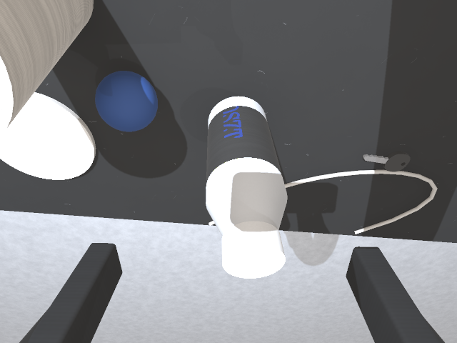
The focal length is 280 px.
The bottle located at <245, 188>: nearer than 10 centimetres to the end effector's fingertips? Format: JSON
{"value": true}
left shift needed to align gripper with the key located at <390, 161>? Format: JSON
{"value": false}
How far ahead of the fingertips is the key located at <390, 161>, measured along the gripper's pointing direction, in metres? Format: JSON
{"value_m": 0.166}
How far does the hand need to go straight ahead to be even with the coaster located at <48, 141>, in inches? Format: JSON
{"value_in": 5.5}
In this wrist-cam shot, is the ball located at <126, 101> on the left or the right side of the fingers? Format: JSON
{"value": "left"}
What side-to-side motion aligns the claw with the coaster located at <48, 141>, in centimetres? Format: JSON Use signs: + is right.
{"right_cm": -15.1}
